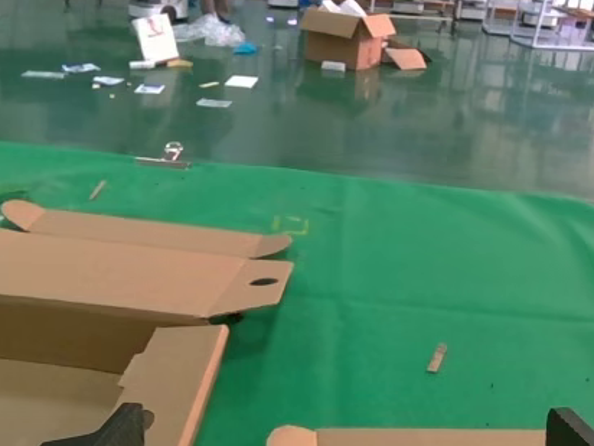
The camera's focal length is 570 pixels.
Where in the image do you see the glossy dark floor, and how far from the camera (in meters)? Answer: (424, 137), 3.01 m
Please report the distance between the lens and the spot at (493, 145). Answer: 2.96 m.
